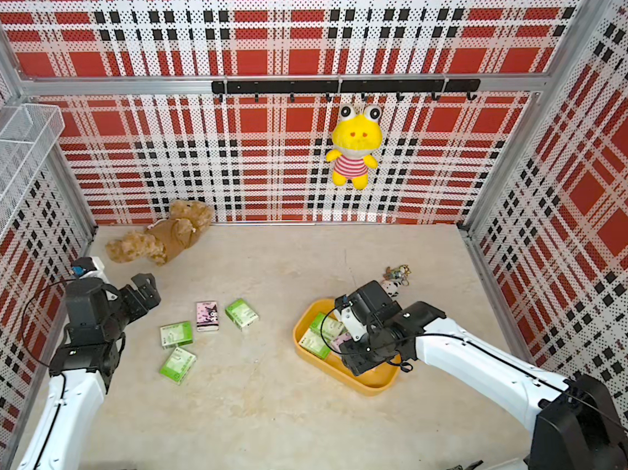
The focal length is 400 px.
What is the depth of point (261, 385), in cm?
92.0
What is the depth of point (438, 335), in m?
0.571
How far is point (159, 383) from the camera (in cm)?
92.3
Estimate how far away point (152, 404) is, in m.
0.901
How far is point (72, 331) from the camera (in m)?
0.608
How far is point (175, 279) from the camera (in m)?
1.120
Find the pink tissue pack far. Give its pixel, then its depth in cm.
(207, 313), 101.2 cm
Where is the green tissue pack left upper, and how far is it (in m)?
(177, 334), 0.973 m
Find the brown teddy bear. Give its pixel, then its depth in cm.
(186, 221), 106.9 cm
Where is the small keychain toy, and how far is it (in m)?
(402, 272), 1.105 m
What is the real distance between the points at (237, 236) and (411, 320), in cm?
71.9
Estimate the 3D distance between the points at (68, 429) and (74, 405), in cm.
3.6
